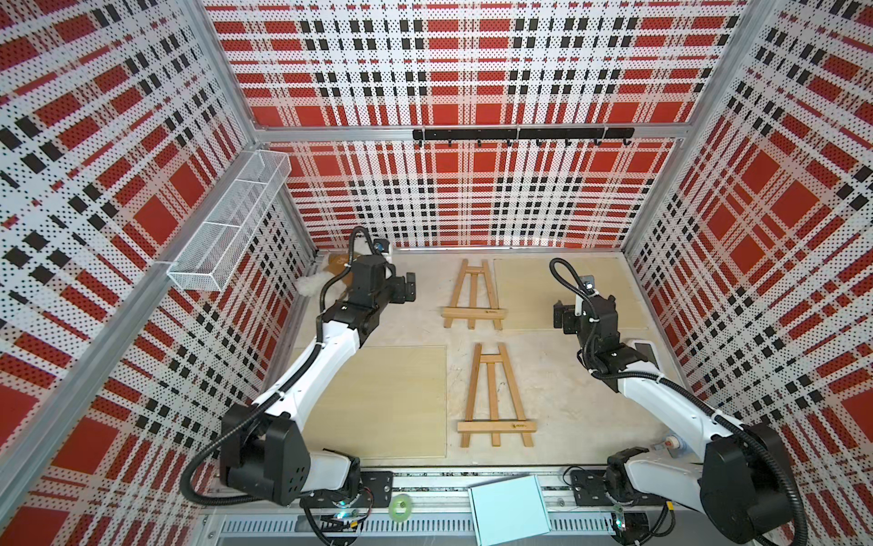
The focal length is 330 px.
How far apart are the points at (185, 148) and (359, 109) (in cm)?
40.2
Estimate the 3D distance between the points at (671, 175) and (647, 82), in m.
0.294
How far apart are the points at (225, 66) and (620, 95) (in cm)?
96.8
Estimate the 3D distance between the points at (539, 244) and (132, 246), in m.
1.131
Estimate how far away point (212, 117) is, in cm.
78.4
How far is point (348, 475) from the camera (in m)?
0.649
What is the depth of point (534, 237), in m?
1.270
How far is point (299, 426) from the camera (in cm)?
44.3
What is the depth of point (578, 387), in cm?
89.2
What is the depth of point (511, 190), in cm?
109.8
